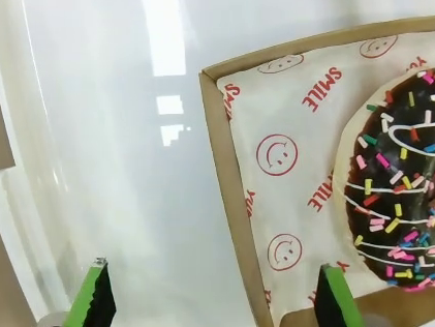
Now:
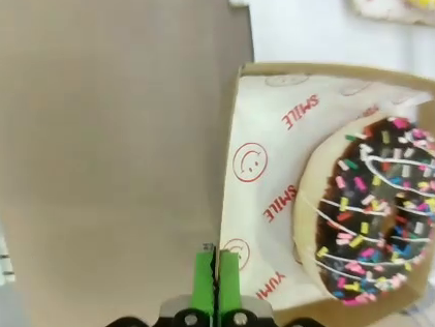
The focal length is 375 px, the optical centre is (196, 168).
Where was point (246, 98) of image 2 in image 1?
moved
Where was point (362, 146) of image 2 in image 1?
moved
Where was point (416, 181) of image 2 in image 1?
moved
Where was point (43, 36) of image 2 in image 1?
out of view
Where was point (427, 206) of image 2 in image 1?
moved
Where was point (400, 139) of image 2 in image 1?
moved
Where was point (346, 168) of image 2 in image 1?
moved
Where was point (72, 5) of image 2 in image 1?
out of view
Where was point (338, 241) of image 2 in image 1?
moved
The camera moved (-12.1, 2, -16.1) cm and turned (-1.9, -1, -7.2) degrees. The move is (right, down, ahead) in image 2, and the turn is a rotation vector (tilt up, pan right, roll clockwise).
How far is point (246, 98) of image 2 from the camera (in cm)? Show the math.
In image 1: it moved, so can't triangulate
Depth ≈ 15.2 cm
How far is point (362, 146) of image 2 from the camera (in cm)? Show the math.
In image 1: it moved, so can't triangulate
Depth ≈ 14.6 cm
